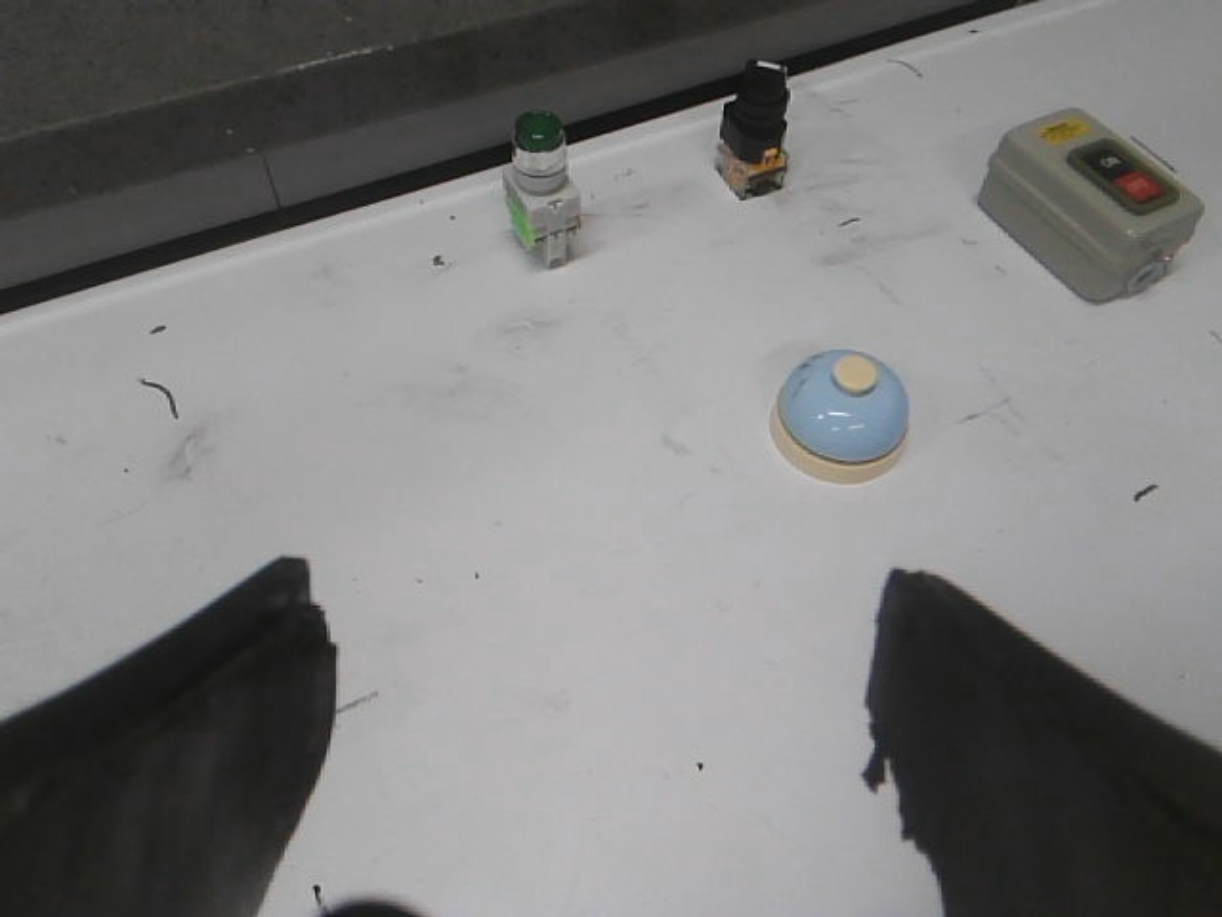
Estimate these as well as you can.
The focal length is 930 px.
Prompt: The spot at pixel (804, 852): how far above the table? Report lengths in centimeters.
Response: 0.0

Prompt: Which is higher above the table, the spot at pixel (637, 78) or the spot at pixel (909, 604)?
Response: spot at pixel (909, 604)

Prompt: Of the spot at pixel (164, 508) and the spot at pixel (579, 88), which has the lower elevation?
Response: spot at pixel (164, 508)

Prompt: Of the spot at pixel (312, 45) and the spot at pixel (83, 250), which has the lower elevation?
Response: spot at pixel (83, 250)

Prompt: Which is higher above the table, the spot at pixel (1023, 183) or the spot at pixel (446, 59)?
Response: spot at pixel (446, 59)

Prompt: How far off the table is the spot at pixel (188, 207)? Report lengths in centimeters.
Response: 2.5

